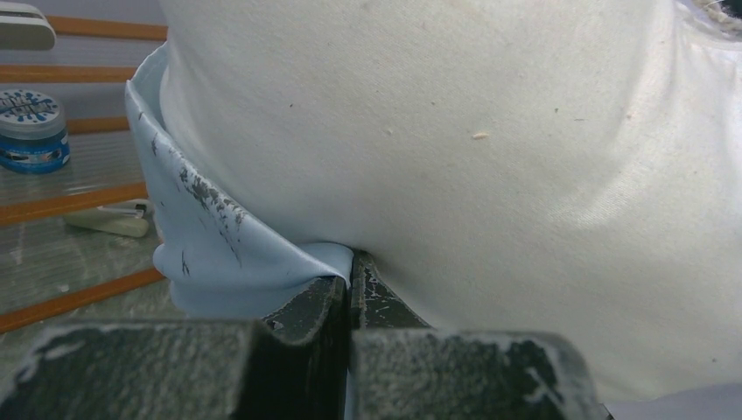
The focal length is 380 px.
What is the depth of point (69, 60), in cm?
37.5
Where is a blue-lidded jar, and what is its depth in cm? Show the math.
Location: (34, 146)
Endpoints: (34, 91), (34, 172)
Size in pixels = 172 − 91 = 81 px
Physical size ≈ 8.8 cm
Depth = focal length × physical size ÷ size in pixels = 380 × 8.8 ÷ 81 = 41.3 cm
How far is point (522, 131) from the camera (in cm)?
11.6
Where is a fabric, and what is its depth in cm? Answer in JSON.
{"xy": [490, 140], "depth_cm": 11.6}
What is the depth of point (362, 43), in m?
0.112
